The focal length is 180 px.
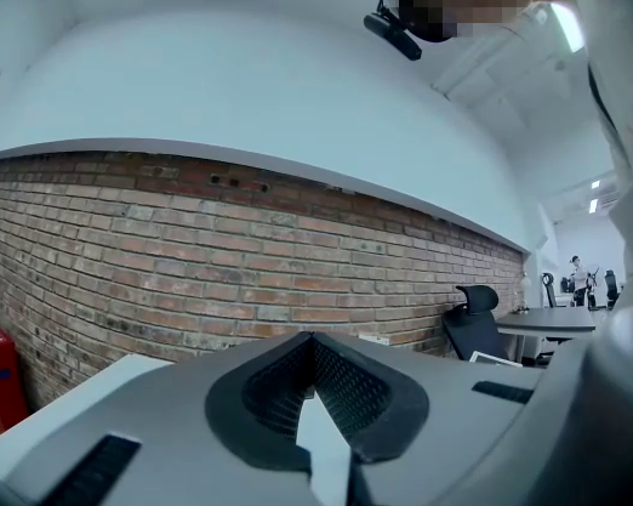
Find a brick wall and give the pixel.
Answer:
(171, 245)

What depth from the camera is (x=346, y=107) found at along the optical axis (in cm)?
74.5

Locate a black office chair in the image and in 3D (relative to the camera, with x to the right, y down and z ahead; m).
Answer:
(473, 302), at (0.798, 0.267, 0.755)

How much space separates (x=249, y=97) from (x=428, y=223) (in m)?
1.16

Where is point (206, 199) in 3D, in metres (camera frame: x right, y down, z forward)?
(-0.424, -0.202, 0.625)

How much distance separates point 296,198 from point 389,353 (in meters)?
0.73

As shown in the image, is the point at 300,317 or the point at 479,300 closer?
the point at 300,317

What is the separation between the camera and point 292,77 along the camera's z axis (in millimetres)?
670

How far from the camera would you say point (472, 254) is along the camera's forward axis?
1.16 m

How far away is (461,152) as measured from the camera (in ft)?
3.67

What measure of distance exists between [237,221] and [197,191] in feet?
0.68

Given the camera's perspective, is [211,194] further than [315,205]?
No

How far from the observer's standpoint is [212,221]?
2.050ft

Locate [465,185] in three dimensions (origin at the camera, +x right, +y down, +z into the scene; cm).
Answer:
(105.2, -46.5, 102.8)

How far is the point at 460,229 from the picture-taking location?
1.14 metres

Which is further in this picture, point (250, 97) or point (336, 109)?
point (336, 109)

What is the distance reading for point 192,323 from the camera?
21.75 inches

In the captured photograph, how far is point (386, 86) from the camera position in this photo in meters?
0.92
